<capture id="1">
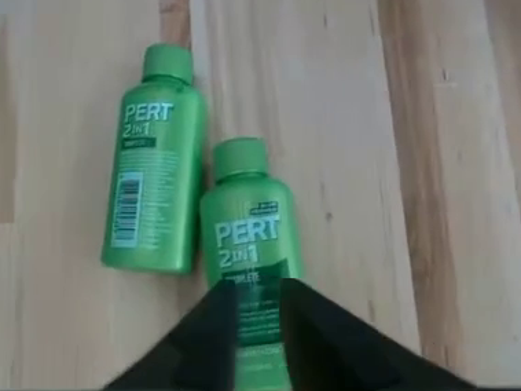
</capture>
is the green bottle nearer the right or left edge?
left
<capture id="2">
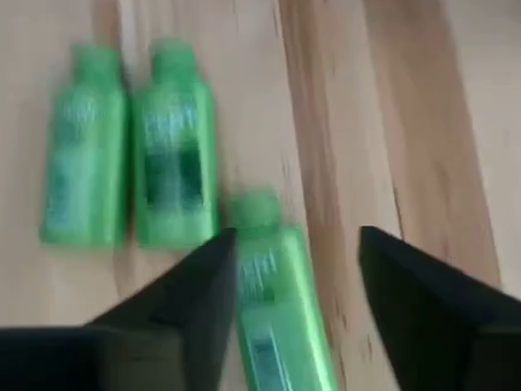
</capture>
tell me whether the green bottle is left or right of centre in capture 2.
left
